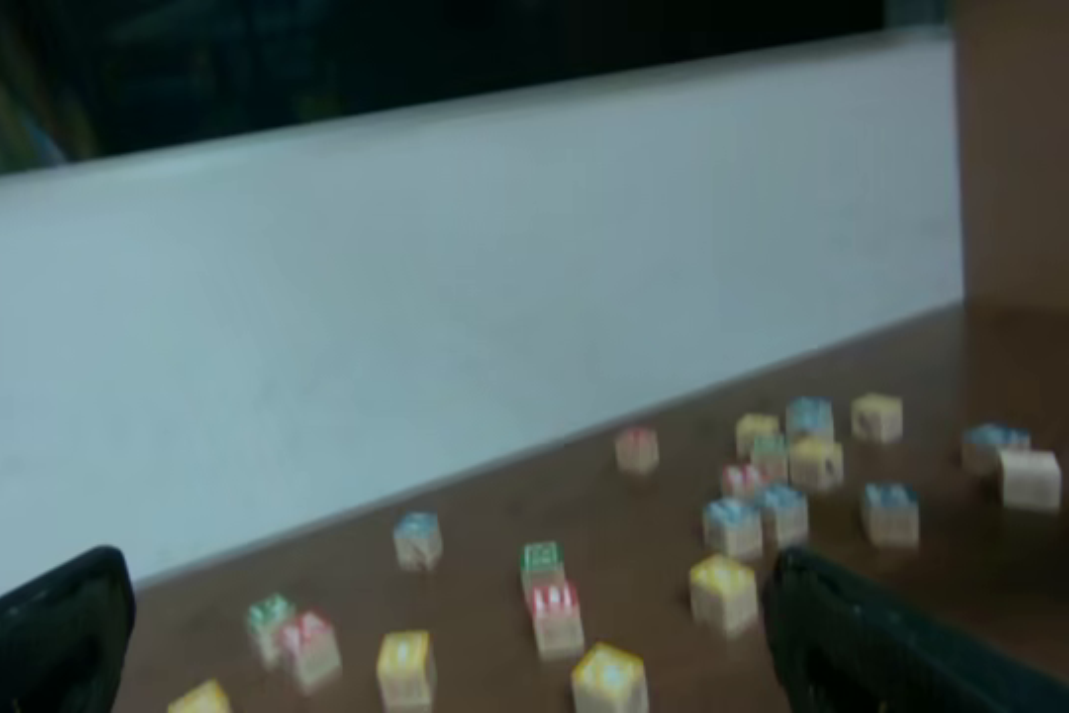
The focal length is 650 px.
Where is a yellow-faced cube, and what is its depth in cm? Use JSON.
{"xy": [404, 664], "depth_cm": 38.8}
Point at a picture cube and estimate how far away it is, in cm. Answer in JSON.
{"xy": [729, 517], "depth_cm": 46.8}
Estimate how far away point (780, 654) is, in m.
0.089
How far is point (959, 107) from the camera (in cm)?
87.2
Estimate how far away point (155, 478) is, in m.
0.591
